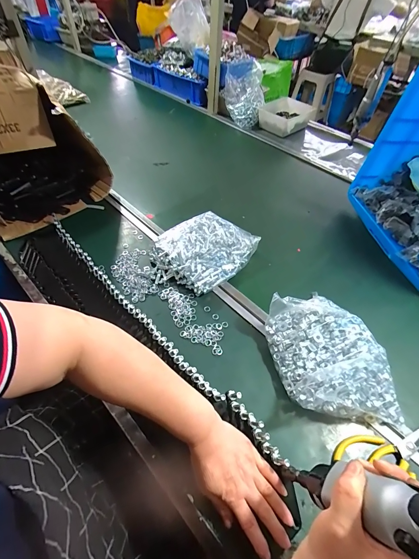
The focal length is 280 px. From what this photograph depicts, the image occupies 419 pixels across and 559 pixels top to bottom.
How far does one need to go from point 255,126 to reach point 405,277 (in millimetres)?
848

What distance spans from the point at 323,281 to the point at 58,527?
59.2 centimetres

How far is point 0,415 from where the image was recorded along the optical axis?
24.0cm

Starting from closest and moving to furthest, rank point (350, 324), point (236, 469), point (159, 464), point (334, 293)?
1. point (236, 469)
2. point (159, 464)
3. point (350, 324)
4. point (334, 293)

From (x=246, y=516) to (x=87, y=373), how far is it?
259 mm

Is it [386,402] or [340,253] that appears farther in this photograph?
[340,253]

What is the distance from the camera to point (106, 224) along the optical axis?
72.9 cm

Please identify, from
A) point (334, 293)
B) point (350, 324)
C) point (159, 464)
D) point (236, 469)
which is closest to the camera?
point (236, 469)

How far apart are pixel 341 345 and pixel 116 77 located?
1915mm

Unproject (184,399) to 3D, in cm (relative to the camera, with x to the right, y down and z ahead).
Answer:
(-3.1, 15.2, 35.7)

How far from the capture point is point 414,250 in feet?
2.16

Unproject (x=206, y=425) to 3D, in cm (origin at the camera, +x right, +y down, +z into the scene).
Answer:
(-0.4, 18.7, 36.1)

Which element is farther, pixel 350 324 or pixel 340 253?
pixel 340 253

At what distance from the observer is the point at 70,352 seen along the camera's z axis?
0.29 metres

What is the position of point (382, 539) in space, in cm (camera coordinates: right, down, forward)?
(13.6, 20.4, 22.2)

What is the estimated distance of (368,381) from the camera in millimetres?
439

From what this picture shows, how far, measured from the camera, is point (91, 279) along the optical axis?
0.58m

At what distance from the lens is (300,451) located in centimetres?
42.1

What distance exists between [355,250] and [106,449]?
0.70m

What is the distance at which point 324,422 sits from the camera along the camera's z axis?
447mm

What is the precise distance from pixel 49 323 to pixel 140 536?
44.4 centimetres

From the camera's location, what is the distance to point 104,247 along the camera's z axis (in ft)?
2.23

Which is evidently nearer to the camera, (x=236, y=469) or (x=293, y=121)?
(x=236, y=469)
